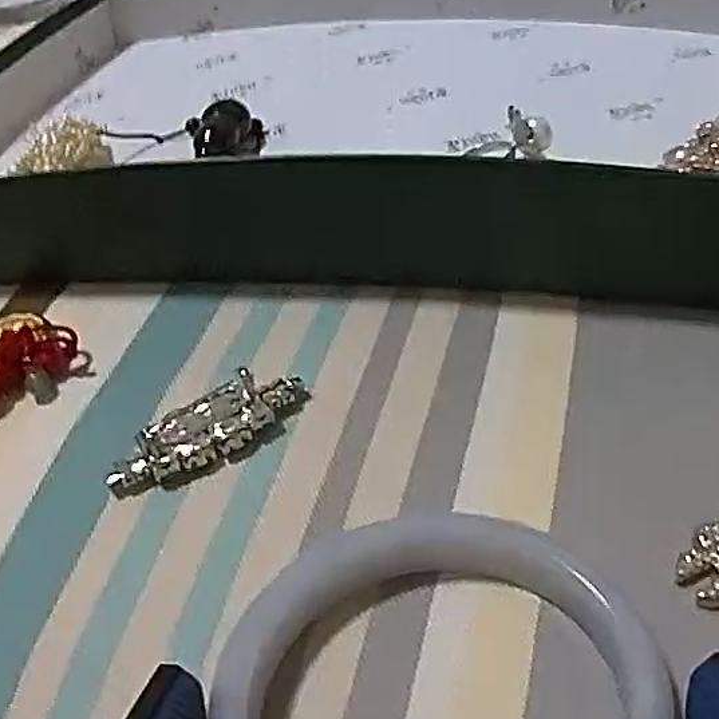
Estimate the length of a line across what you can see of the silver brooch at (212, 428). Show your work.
Physical span ~ 4.5 cm
Endpoints: (110, 490), (297, 378)
Span in pixels = sqrt((297 - 110)**2 + (490 - 378)**2) = 218 px
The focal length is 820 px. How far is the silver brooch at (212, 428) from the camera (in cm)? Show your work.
Distance = focal length * physical span / span in pixels = 820 * 4.5 / 218 = 16.9 cm
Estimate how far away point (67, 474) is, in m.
0.160
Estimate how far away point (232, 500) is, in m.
0.154
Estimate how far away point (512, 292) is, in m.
0.191
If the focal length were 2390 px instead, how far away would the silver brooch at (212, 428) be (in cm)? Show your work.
Distance = focal length * physical span / span in pixels = 2390 * 4.5 / 218 = 49.3 cm
